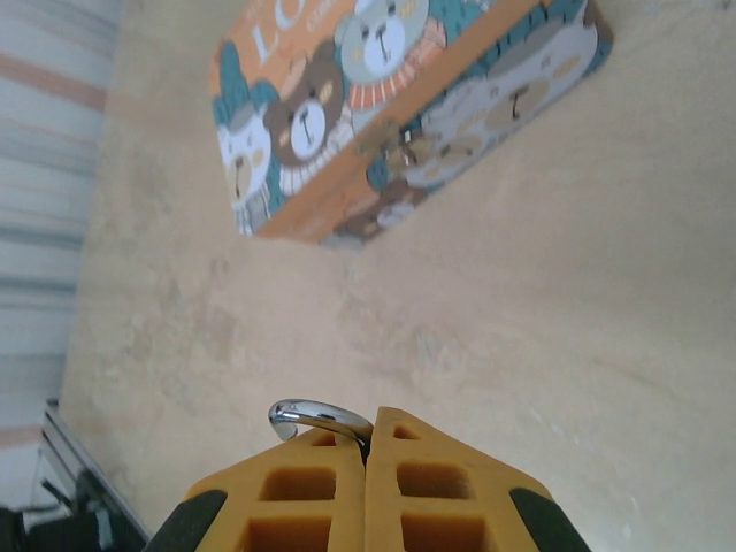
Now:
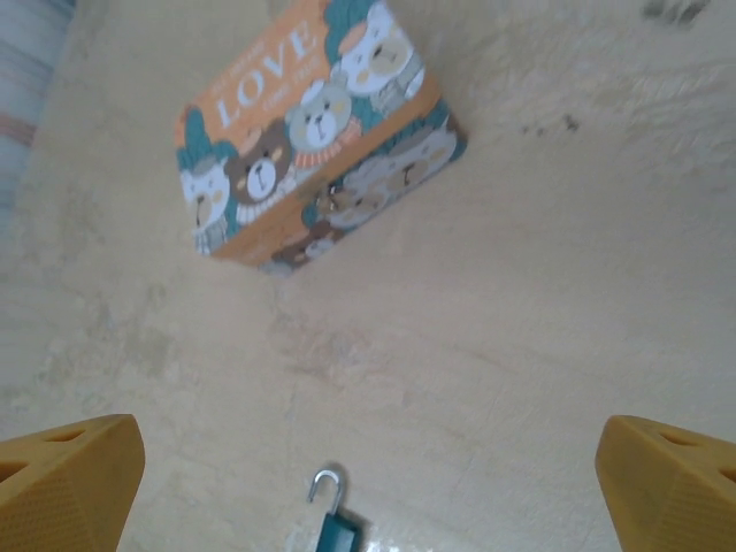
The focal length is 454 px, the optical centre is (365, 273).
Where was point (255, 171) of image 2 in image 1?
[300, 120]
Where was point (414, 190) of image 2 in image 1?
[528, 125]
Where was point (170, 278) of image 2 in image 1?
[232, 251]
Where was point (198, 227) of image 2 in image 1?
[238, 199]
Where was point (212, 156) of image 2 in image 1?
[249, 104]
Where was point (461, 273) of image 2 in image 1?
[605, 249]
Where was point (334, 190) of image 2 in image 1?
[409, 136]
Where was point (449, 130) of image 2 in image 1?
[586, 24]
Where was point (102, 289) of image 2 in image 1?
[171, 261]
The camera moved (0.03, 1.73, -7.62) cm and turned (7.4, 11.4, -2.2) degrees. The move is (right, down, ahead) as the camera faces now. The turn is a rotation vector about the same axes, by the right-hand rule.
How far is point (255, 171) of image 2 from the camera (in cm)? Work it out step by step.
Same point in image 1: (300, 120)
Lens distortion: small
With the camera's turn undone = (300, 120) rotated by (-7.4, -11.4, 2.2) degrees = (213, 173)
Shift in x = 213 − 255 = -42 px
Pixels from centre = 213 − 365 = -152 px
Depth = (focal length × move right − pixels from centre × move ahead) ÷ shift = (454 × 0.03 − (-152) × (-7.62)) ÷ (-42) = (13.62 − 1158.24) ÷ (-42) = -1144.62 ÷ (-42) = 27.3 cm
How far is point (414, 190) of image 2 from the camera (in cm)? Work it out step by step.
Same point in image 1: (528, 125)
Lens distortion: small
With the camera's turn undone = (528, 125) rotated by (-7.4, -11.4, 2.2) degrees = (432, 197)
Shift in x = 432 − 414 = 18 px
Pixels from centre = 432 − 365 = 67 px
Depth = (focal length × move right − pixels from centre × move ahead) ÷ shift = (454 × 0.03 − 67 × (-7.62)) ÷ 18 = (13.62 − (-510.54)) ÷ 18 = 524.16 ÷ 18 = 29.1 cm
